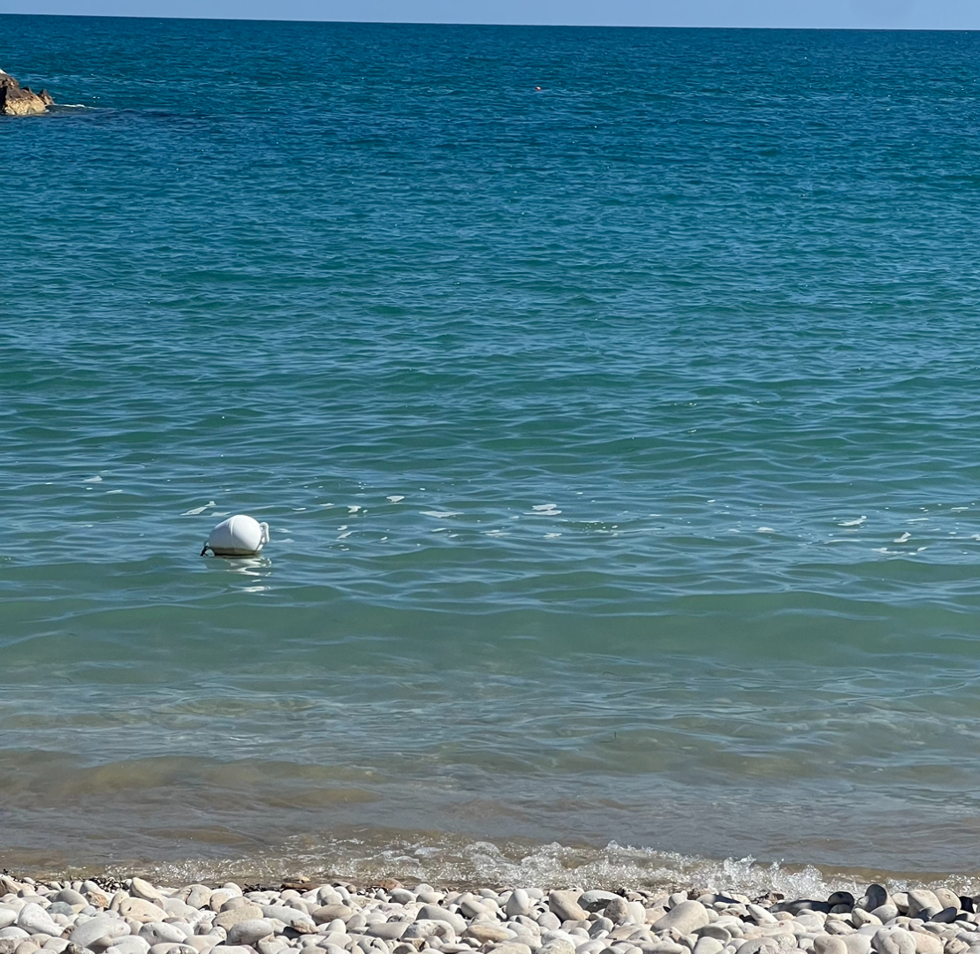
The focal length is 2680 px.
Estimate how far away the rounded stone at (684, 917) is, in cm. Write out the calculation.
Opposite edges: (652, 930), (703, 904)
True size ≈ 22.7 cm
Size in pixels = √((703 - 652)² + (930 - 904)²) = 57 px
Depth = focal length · true size / size in pixels = 2680 · 22.7 / 57 = 1067.3 cm
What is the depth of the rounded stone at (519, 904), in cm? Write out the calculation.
Opposite edges: (518, 888), (518, 916)
True size ≈ 11.3 cm
Size in pixels = 916 - 888 = 28 px
Depth = focal length · true size / size in pixels = 2680 · 11.3 / 28 = 1081.6 cm
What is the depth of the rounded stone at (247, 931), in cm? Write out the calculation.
Opposite edges: (227, 932), (274, 931)
True size ≈ 17.8 cm
Size in pixels = √((274 - 227)² + (932 - 931)²) = 47 px
Depth = focal length · true size / size in pixels = 2680 · 17.8 / 47 = 1015.0 cm
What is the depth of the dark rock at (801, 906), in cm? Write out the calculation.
Opposite edges: (772, 909), (829, 905)
True size ≈ 24.4 cm
Size in pixels = √((829 - 772)² + (909 - 905)²) = 57 px
Depth = focal length · true size / size in pixels = 2680 · 24.4 / 57 = 1147.2 cm
